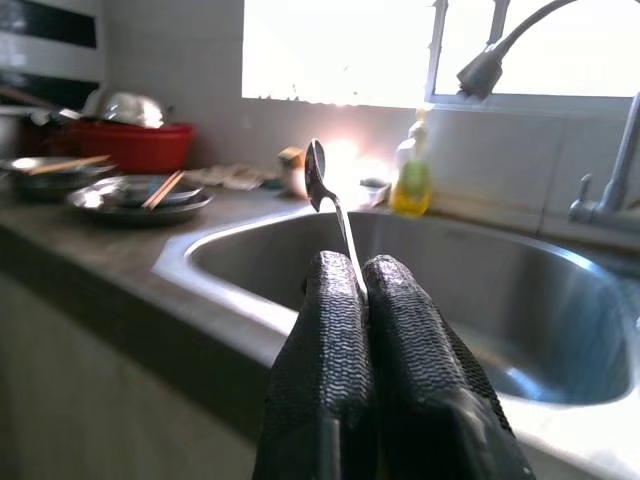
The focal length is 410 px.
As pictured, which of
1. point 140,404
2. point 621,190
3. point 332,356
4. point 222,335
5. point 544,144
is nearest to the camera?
point 332,356

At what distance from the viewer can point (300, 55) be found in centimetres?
94.4

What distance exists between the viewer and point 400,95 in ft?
2.786

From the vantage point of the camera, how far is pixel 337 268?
0.087 m

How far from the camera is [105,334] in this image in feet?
1.331

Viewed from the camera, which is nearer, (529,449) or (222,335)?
(529,449)

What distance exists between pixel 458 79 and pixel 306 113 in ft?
1.542

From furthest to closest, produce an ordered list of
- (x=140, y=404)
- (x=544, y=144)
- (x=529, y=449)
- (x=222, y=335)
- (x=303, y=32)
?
(x=303, y=32), (x=544, y=144), (x=140, y=404), (x=222, y=335), (x=529, y=449)

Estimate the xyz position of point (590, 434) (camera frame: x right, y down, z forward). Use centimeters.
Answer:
(14.2, 10.5, 21.7)

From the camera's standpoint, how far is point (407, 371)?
61 mm

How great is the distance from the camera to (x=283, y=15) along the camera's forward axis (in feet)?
3.068

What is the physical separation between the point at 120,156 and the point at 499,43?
0.776m

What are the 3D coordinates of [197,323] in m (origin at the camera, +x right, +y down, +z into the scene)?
(-0.092, 0.065, 0.303)

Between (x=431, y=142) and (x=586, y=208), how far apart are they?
11.33 inches

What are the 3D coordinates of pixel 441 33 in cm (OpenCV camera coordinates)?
(23.0, -38.8, 78.1)

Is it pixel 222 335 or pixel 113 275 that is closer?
pixel 222 335

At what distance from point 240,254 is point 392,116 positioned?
432 mm

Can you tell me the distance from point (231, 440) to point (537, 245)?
0.512 m

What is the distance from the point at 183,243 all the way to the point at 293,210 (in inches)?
9.78

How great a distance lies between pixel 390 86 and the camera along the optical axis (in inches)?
33.77

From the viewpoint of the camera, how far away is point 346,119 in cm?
85.0

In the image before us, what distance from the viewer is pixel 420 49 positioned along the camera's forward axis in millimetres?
811
